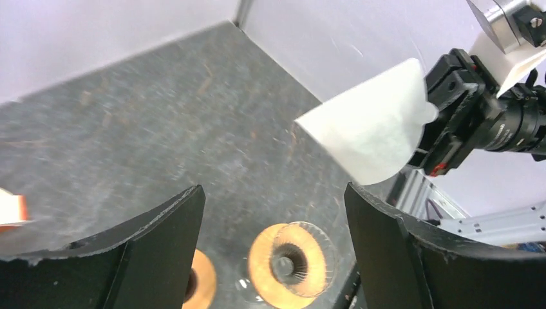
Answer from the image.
For the fingers to line up with the paper @ <366, 125>, the hand should shift 8.6cm right.
